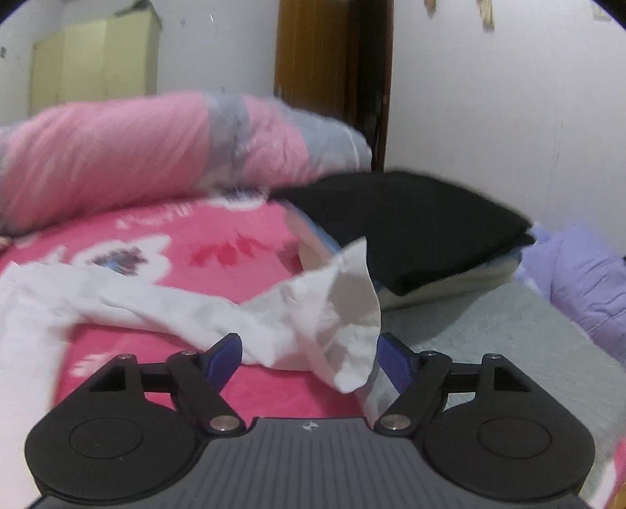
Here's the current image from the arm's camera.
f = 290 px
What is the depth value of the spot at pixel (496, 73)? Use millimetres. 845
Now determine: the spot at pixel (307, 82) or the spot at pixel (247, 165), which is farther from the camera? spot at pixel (307, 82)
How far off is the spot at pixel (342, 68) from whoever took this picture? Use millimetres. 2049
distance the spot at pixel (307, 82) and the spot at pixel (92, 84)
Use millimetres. 1606
